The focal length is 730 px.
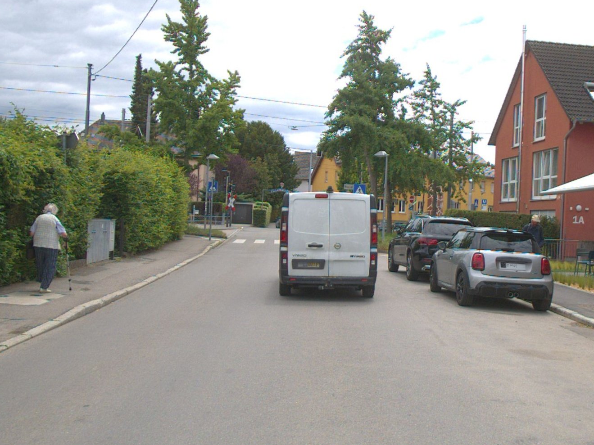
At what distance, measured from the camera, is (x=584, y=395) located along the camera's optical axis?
6.36 meters

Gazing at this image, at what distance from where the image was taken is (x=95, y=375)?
7.20m

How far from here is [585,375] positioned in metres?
7.43

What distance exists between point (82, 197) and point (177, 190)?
13.0 meters

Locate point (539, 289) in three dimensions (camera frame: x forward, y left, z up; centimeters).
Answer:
(1294, -440, -117)

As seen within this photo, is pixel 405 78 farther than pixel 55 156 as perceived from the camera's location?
Yes

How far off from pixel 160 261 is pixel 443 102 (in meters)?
33.9

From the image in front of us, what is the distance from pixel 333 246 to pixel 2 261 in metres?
5.66

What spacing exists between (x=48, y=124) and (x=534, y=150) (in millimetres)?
25246

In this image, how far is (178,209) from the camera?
30.7 m

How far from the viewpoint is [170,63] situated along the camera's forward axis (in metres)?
45.4

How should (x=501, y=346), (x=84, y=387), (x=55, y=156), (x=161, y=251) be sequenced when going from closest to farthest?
(x=84, y=387)
(x=501, y=346)
(x=55, y=156)
(x=161, y=251)

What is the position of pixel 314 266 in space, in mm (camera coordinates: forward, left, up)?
(13053, -314, -758)

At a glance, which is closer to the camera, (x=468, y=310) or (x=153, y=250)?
(x=468, y=310)

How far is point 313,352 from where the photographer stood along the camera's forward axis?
325 inches

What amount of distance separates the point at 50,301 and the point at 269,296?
12.7 feet

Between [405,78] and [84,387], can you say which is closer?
[84,387]

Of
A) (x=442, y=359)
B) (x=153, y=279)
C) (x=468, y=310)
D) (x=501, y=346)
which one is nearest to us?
(x=442, y=359)

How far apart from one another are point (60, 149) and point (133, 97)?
203 feet

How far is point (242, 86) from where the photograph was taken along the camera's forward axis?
150 ft

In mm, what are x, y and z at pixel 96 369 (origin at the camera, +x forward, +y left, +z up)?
(7509, 2016, -1416)

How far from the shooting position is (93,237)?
18395 mm

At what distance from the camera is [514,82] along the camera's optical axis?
1470 inches
